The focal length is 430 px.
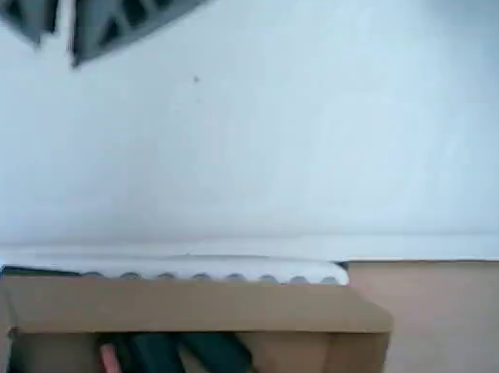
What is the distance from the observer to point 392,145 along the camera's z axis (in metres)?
0.254

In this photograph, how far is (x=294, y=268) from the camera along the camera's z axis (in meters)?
0.248

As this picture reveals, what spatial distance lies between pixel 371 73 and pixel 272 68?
0.191 ft

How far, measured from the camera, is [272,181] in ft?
0.784

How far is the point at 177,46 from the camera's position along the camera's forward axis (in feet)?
0.714

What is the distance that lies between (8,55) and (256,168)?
0.432 ft

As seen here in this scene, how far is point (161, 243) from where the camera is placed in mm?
233

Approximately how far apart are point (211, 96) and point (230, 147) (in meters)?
0.029

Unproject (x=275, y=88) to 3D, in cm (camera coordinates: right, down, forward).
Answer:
(1.4, -5.3, 23.6)

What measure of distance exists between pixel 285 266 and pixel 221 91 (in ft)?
0.341

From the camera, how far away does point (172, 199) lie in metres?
0.227

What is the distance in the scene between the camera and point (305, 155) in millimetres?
242

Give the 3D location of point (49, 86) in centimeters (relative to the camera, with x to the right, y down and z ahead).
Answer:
(-9.8, -4.9, 21.1)

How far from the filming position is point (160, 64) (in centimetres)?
21.9
